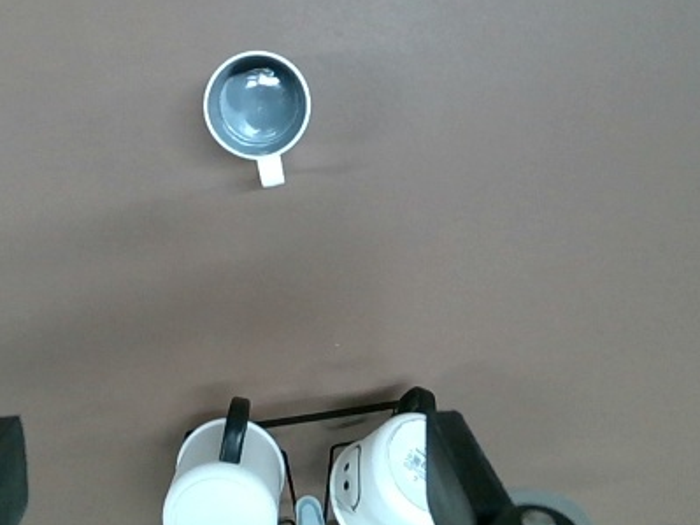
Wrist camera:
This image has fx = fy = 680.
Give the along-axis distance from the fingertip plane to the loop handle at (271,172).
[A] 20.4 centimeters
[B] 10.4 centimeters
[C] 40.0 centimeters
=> [C] 40.0 centimeters
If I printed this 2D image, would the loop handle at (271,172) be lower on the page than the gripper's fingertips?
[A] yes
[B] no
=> [B] no
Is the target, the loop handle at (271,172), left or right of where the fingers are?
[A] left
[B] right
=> [B] right
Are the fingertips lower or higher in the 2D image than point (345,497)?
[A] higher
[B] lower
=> [A] higher
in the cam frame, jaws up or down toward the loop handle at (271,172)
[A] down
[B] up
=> [B] up
